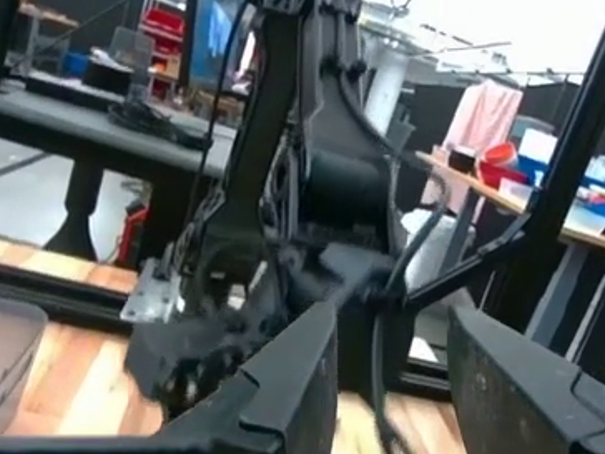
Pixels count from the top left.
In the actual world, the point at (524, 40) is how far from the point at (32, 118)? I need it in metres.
4.047 metres
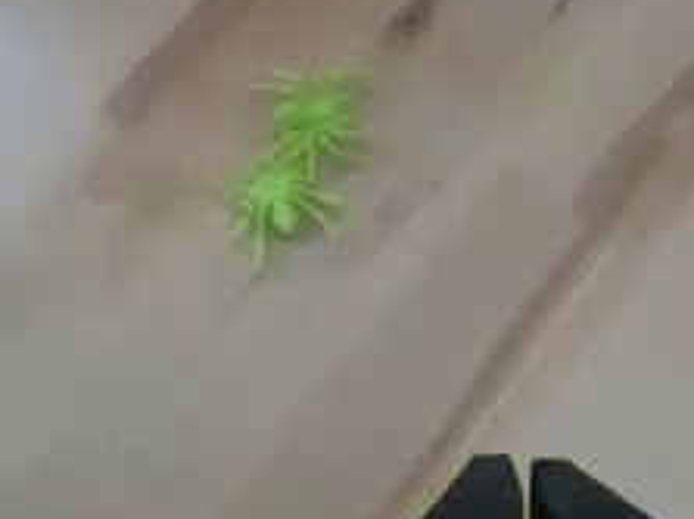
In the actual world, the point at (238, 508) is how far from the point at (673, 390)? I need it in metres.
0.099 metres
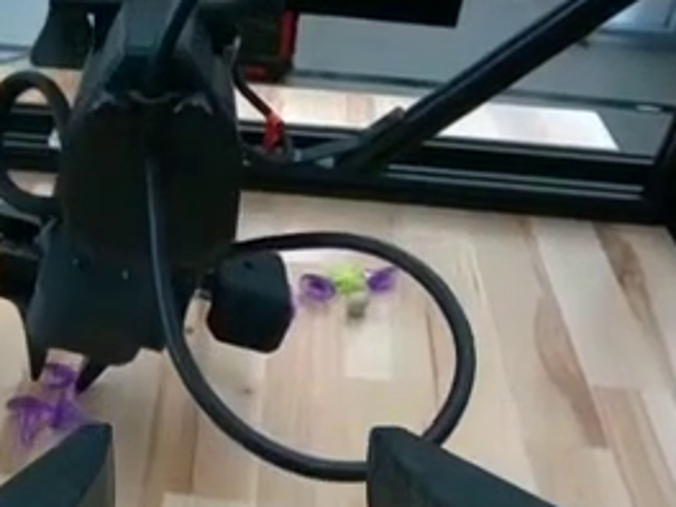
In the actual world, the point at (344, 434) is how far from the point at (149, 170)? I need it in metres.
0.217 metres
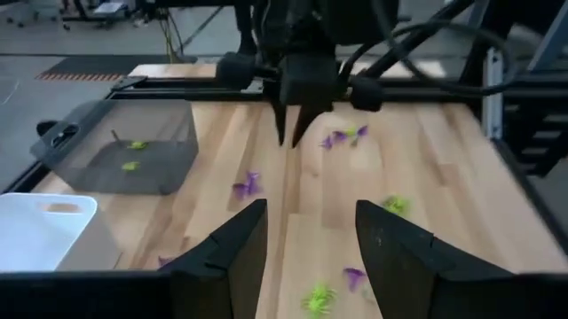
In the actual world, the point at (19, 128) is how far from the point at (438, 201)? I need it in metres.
2.784 metres
